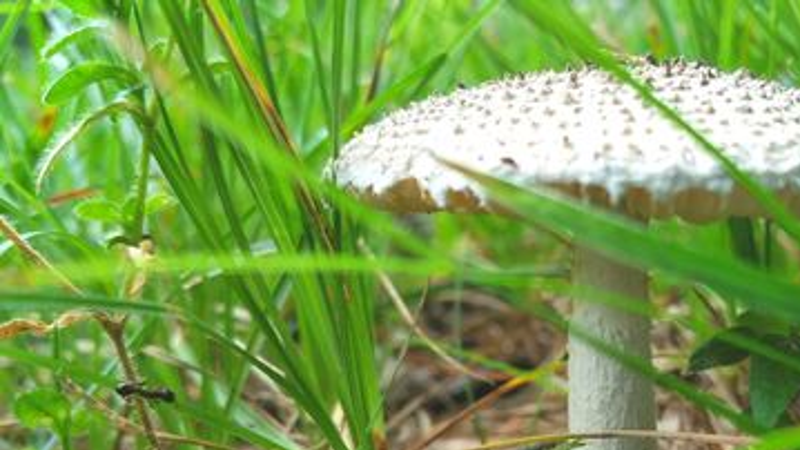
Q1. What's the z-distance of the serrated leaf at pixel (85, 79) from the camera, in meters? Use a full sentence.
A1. In this image, the depth of the serrated leaf at pixel (85, 79) is roughly 0.268 m.

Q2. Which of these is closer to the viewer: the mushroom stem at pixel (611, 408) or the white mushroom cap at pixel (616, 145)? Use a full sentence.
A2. Weighing the mushroom stem at pixel (611, 408) against the white mushroom cap at pixel (616, 145) for camera distance, the nearer is the white mushroom cap.

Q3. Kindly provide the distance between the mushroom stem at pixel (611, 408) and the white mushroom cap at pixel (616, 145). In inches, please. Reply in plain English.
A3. Straight-line distance, the mushroom stem at pixel (611, 408) to the white mushroom cap at pixel (616, 145): 3.0 in.

